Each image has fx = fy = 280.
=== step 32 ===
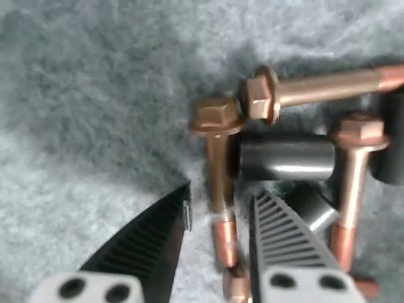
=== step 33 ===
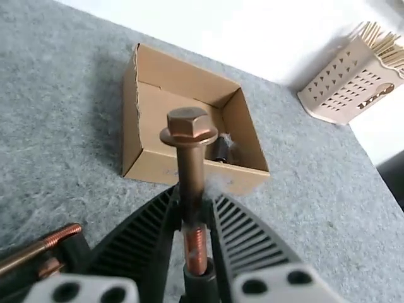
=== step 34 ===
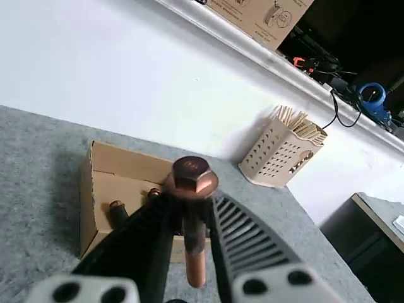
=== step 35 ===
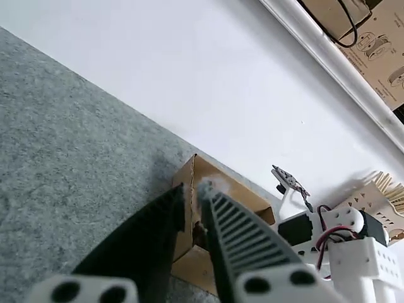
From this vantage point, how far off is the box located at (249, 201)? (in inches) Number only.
17.2
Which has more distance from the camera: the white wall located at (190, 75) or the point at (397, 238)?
point at (397, 238)
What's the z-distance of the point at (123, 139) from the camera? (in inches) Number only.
15.5
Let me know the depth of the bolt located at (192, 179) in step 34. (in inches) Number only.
4.5
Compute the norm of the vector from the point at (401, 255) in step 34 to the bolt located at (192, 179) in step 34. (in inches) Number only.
53.9
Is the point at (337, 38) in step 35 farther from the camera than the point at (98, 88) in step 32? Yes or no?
yes
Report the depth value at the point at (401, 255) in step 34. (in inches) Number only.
45.0
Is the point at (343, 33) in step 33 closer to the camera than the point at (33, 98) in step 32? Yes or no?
no
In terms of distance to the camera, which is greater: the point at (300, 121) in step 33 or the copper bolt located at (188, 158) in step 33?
point at (300, 121) in step 33
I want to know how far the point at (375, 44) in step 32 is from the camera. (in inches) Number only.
4.1
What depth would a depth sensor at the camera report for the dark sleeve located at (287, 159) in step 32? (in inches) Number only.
4.1
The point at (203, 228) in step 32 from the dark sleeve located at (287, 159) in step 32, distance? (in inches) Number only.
1.9
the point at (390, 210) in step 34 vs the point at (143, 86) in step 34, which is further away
point at (390, 210) in step 34
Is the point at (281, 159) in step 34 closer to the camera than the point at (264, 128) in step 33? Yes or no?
no
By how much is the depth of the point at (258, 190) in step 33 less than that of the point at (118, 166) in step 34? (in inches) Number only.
2.5
